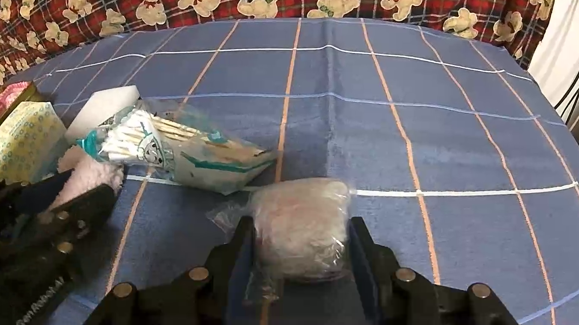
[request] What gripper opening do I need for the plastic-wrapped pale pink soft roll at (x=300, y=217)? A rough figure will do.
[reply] The true width of the plastic-wrapped pale pink soft roll at (x=300, y=217) is 4 cm.
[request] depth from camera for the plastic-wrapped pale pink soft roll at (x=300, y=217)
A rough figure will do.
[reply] From where the picture was taken, the plastic-wrapped pale pink soft roll at (x=300, y=217) is about 11 cm away.
